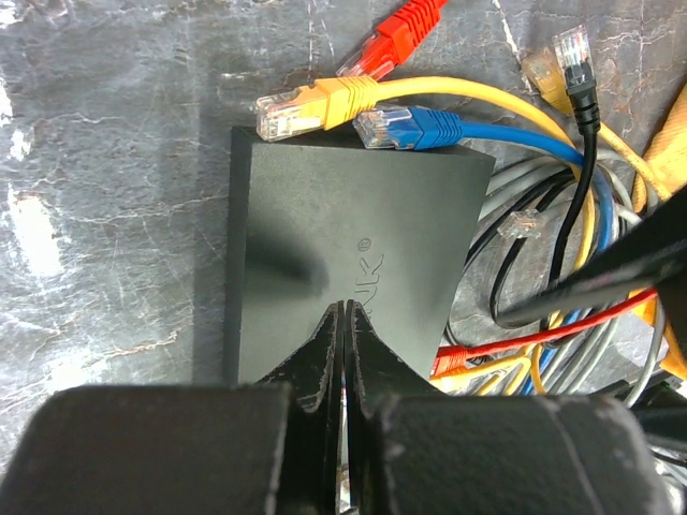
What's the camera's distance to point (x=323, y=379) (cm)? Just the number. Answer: 8
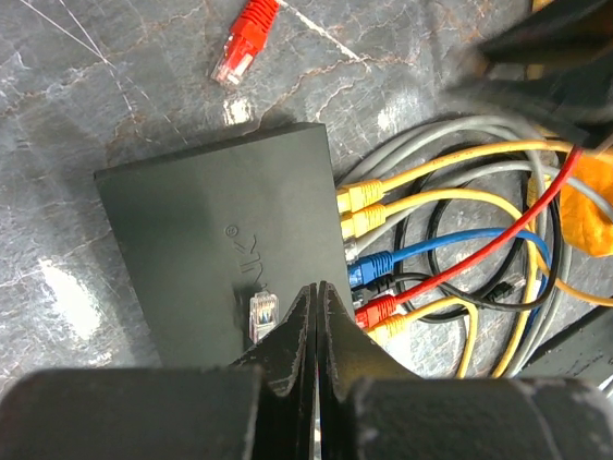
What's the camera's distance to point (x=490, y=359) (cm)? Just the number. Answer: 37
